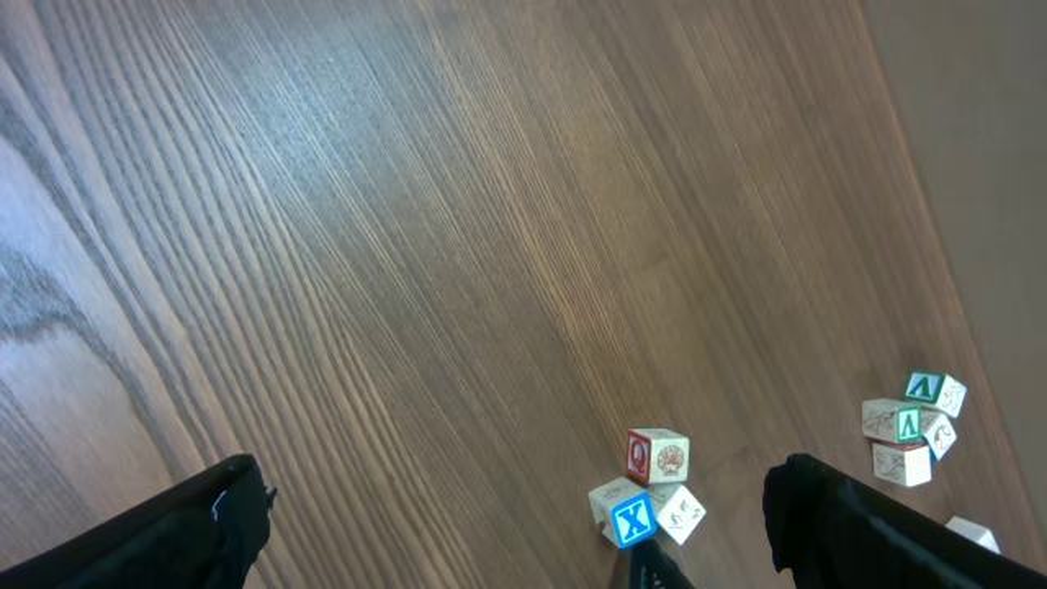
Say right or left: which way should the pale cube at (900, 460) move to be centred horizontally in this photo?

left

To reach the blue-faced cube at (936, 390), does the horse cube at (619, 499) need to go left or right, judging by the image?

right

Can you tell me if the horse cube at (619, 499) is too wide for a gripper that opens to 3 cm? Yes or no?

yes

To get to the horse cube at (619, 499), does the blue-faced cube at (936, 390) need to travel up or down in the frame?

down

